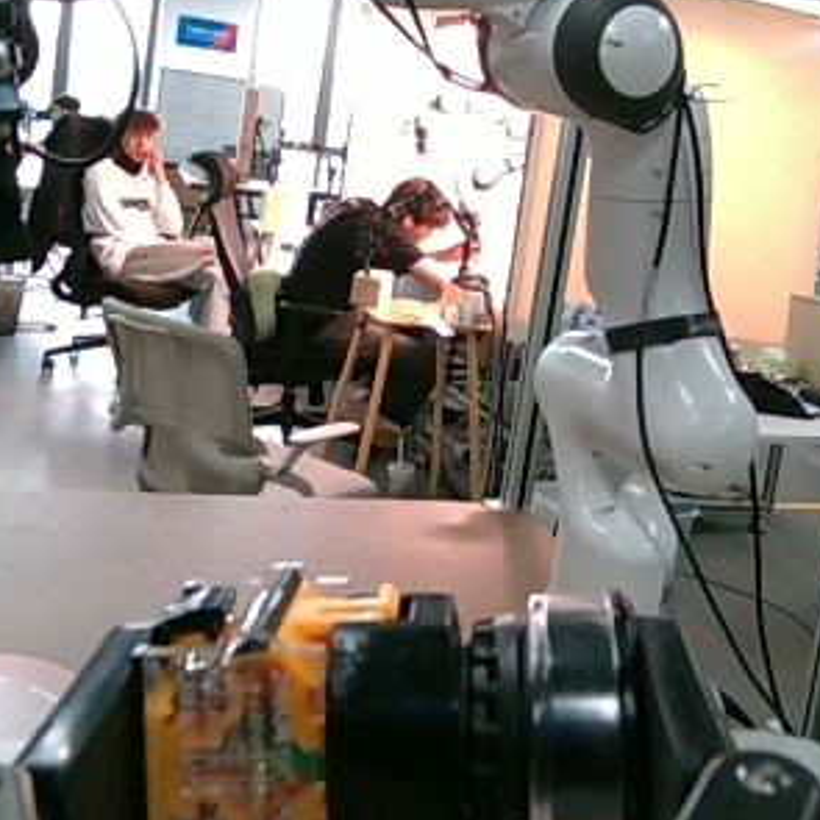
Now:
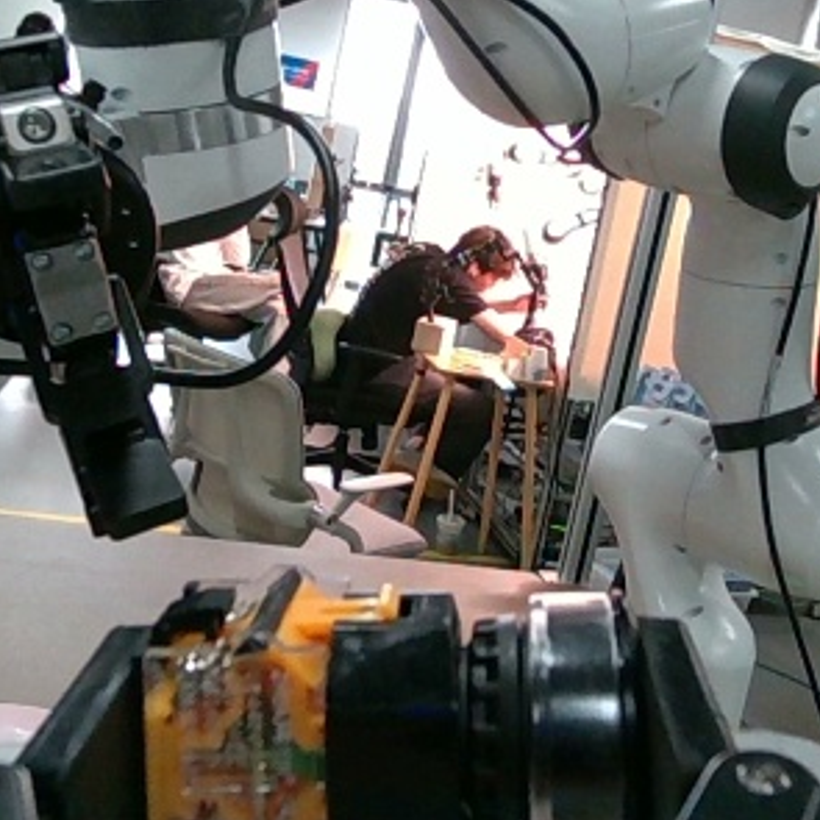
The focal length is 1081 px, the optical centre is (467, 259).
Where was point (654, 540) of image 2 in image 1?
[571, 447]
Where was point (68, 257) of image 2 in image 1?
moved
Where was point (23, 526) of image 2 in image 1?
out of view
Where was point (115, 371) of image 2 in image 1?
moved
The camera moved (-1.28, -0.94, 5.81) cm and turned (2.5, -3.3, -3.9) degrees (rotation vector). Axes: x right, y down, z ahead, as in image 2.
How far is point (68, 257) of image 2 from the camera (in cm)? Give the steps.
Match in image 1: it moved, so can't triangulate
Depth ≈ 32.2 cm
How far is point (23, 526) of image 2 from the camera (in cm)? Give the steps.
Match in image 1: out of view, so can't triangulate
Depth ≈ 132.7 cm
